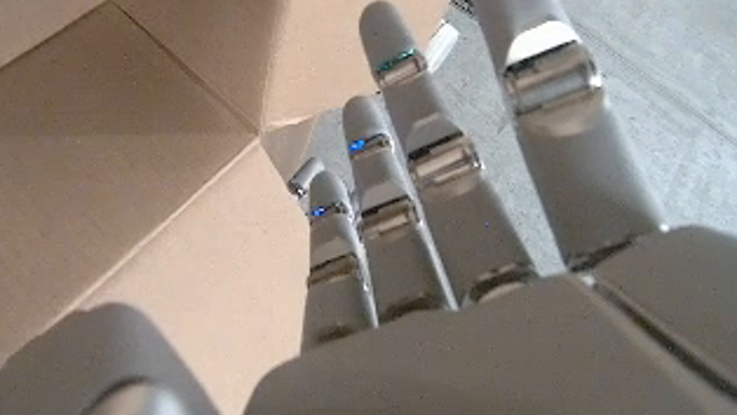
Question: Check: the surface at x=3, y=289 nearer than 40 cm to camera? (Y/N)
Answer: Y

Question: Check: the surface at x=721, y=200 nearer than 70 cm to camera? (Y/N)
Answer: N

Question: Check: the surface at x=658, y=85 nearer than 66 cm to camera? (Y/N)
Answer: N

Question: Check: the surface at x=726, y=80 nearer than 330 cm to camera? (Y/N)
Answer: Y

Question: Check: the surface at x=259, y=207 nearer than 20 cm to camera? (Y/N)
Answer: N

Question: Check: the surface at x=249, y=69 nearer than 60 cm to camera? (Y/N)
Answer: Y

